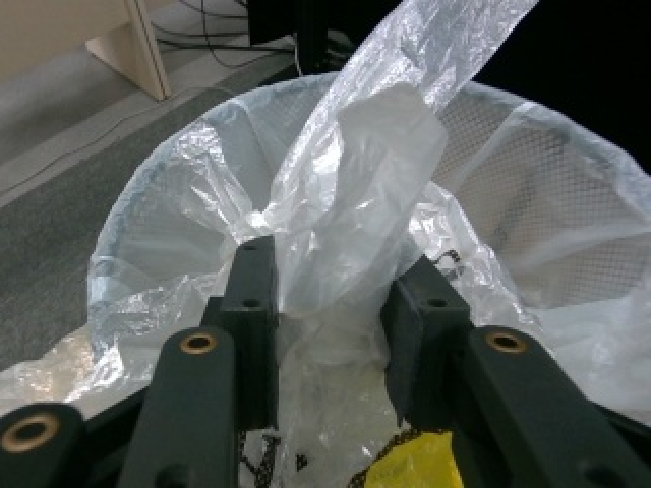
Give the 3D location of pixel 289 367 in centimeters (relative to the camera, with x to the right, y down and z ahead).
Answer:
(-0.7, 2.5, 9.0)

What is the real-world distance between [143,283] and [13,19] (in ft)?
4.512

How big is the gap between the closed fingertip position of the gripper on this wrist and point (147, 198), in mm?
116

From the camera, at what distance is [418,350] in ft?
0.258

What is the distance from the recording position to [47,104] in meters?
1.635

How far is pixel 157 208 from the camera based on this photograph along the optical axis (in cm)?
19.9

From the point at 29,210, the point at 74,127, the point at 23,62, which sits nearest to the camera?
the point at 23,62

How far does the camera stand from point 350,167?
0.288ft

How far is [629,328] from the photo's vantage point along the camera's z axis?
17.7 cm

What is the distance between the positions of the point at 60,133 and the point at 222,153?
5.380 ft

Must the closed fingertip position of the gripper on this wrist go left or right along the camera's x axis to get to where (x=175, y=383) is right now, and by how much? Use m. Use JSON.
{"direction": "left", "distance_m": 0.022}

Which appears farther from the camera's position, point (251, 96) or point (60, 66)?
point (60, 66)

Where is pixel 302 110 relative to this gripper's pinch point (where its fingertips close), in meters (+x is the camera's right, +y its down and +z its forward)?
(-0.014, -0.081, 0.130)

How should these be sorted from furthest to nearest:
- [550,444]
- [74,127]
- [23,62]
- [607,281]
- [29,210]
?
[74,127], [29,210], [23,62], [607,281], [550,444]

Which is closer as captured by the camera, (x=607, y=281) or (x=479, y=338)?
(x=479, y=338)

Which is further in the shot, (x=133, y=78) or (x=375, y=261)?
(x=133, y=78)

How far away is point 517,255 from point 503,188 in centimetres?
4.1

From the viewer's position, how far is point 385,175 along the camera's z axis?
86mm

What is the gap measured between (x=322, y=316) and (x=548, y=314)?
7.08 inches

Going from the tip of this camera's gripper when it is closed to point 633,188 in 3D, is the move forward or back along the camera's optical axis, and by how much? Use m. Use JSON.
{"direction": "forward", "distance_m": 0.079}

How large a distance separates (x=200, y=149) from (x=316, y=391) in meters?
0.157

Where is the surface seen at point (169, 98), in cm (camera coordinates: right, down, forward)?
(-60.5, -56.4, 166.6)

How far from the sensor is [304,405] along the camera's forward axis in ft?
0.307

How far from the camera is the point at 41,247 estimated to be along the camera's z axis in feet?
4.051

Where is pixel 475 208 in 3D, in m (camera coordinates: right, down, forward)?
(0.088, -0.021, 0.271)

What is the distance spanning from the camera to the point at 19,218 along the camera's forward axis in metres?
1.294

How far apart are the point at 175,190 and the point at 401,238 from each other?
150 mm
